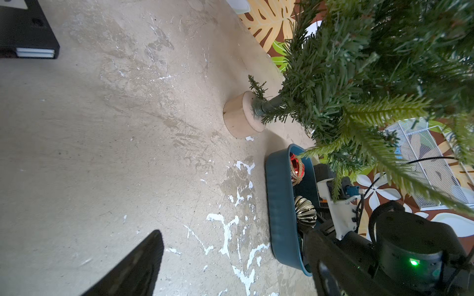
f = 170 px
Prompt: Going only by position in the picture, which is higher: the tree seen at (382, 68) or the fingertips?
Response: the tree seen at (382, 68)

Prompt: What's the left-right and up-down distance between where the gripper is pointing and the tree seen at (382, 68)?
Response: 13.0 centimeters right; 8.0 centimeters up

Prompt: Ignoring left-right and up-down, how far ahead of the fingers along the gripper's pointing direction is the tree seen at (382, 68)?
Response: 9.7 centimeters

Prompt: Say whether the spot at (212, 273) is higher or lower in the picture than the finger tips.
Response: lower

